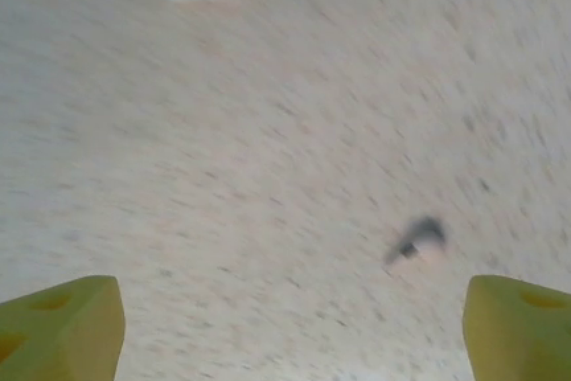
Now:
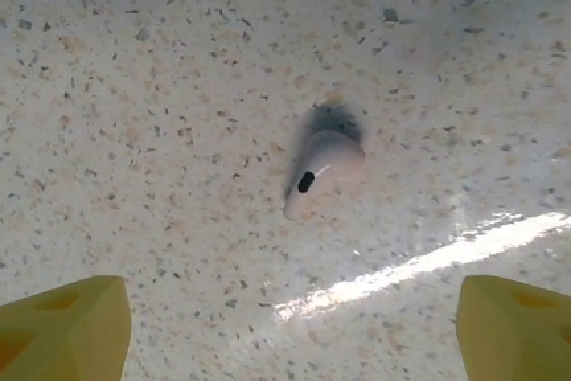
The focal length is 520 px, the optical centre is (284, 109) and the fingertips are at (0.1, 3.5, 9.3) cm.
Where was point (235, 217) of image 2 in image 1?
[351, 261]
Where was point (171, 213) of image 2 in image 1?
[313, 244]
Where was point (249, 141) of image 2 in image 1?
[380, 220]
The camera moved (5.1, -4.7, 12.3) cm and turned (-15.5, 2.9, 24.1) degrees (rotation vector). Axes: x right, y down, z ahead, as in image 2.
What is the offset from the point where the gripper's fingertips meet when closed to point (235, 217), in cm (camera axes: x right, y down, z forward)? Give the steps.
Match in image 1: (351, 261)
Lens distortion: small
Corrected for the turn = (351, 261) rotated by (15.5, -2.9, -24.1) degrees = (349, 86)
Shift in y = 86 − 217 = -131 px
Pixels from centre = 86 − 109 = -23 px
Depth = (focal length × move down − pixels from centre × move ahead) / shift = (520 × (-4.7) − (-23) × 12.3) / (-131) = (-2444 − (-282.9)) / (-131) = -2161.1 / (-131) = 16.5 cm
Right of the camera = (x − centre x) × depth / focal length = (235 − 284) × 16.5 / 520 = -1.6 cm
Down from the camera = (y − centre y) × depth / focal length = (217 − 109) × 16.5 / 520 = 3.4 cm
Offset = (right, down, depth) − fingertips = (-1.6, 3.4, 16.5) − (0.1, 3.5, 9.3) = (-1.7, -0.1, 7.2) cm
Would closing now pinch that exact spot? no
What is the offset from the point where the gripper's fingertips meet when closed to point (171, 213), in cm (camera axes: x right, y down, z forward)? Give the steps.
Match in image 1: (313, 244)
Lens distortion: small
Corrected for the turn = (313, 244) rotated by (15.5, -2.9, -24.1) degrees = (309, 87)
Shift in x = 309 − 171 = 138 px
Pixels from centre = 309 − 284 = 25 px
Depth = (focal length × move right − pixels from centre × move ahead) / shift = (520 × 5.1 − 25 × 12.3) / 138 = (2652 − 307.5) / 138 = 2344.5 / 138 = 17.0 cm
Right of the camera = (x − centre x) × depth / focal length = (171 − 284) × 17.0 / 520 = -3.7 cm
Down from the camera = (y − centre y) × depth / focal length = (213 − 109) × 17.0 / 520 = 3.4 cm
Offset = (right, down, depth) − fingertips = (-3.7, 3.4, 17.0) − (0.1, 3.5, 9.3) = (-3.8, -0.1, 7.7) cm
Would closing now pinch that exact spot? no
